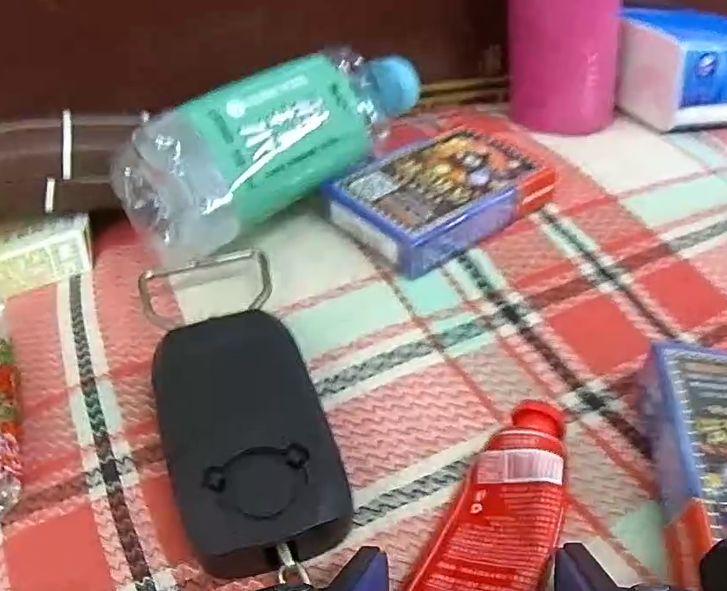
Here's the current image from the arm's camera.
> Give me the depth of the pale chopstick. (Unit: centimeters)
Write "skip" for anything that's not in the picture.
skip
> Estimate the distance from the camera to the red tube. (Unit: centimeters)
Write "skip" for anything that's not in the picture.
That's 14.7 centimetres.
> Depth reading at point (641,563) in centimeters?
I'd estimate 15.5 centimetres.
